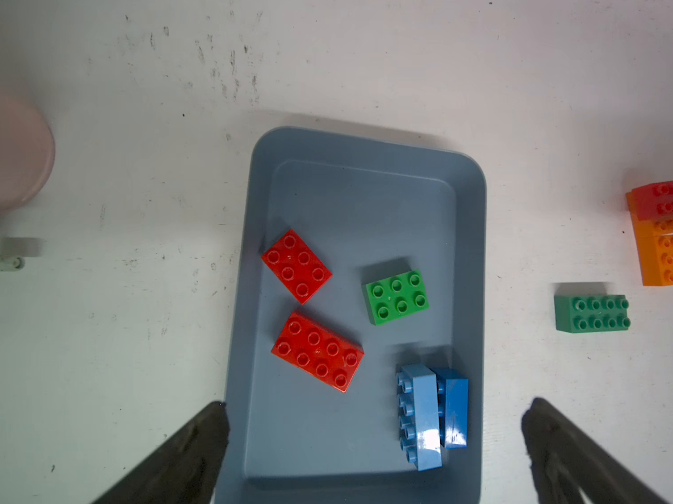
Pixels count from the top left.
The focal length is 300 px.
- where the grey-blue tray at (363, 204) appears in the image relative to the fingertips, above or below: above
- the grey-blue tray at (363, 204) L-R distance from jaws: 13 mm left
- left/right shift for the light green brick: 14 mm right
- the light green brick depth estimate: 242 mm
